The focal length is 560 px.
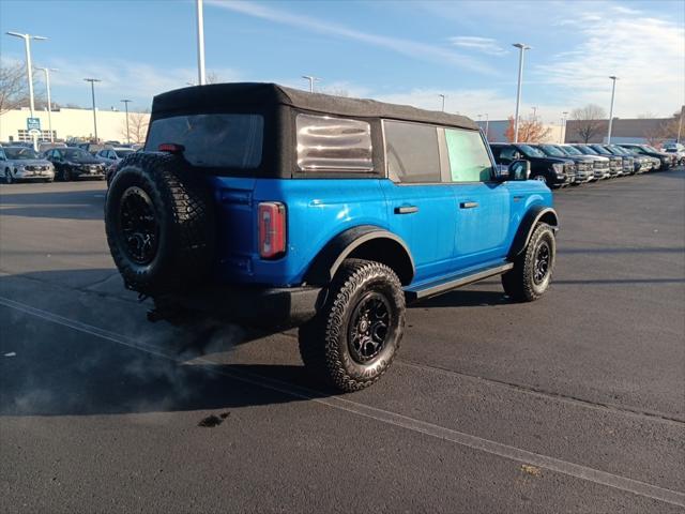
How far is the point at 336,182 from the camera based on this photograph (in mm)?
3928

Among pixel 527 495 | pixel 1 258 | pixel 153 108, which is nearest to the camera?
pixel 527 495

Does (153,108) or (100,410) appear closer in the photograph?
(100,410)

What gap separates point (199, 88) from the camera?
4.17 m

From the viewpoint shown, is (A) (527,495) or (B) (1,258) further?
(B) (1,258)

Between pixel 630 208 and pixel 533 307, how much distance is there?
41.6 feet

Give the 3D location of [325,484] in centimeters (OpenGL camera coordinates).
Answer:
(-9, -118, -290)

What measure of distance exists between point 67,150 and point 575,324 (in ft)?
83.6

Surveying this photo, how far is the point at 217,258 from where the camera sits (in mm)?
3787

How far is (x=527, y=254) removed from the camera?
611 centimetres

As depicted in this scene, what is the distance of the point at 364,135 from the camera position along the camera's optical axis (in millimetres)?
4305

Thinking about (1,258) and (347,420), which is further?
(1,258)

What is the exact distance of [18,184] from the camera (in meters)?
23.6

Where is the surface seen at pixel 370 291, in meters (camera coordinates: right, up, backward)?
(0.20, -0.24, -3.95)

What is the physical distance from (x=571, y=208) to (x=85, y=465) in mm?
15900

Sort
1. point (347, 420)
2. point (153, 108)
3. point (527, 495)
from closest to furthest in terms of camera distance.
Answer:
1. point (527, 495)
2. point (347, 420)
3. point (153, 108)

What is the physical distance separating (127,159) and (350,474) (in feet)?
8.32

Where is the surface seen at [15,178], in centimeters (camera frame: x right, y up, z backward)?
(-1387, 334, -2377)

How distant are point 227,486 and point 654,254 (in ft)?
29.5

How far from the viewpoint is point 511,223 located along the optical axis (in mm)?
5949

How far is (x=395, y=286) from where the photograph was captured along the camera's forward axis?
409 cm

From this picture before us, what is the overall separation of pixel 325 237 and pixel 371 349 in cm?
92

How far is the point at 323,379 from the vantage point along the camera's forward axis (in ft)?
12.7
